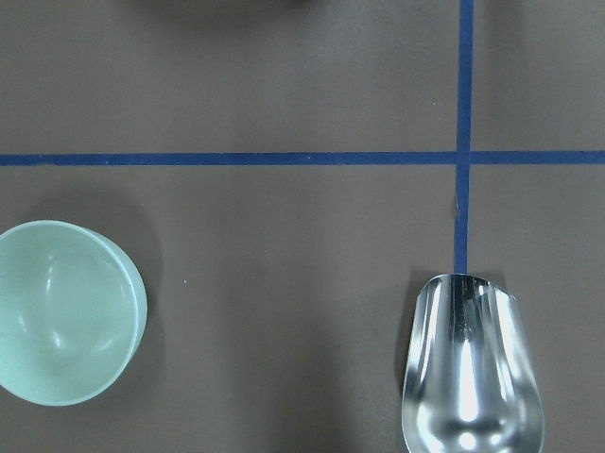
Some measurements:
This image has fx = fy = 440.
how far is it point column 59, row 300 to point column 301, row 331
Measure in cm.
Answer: 20.7 cm.
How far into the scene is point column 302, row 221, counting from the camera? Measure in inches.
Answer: 13.8 in.
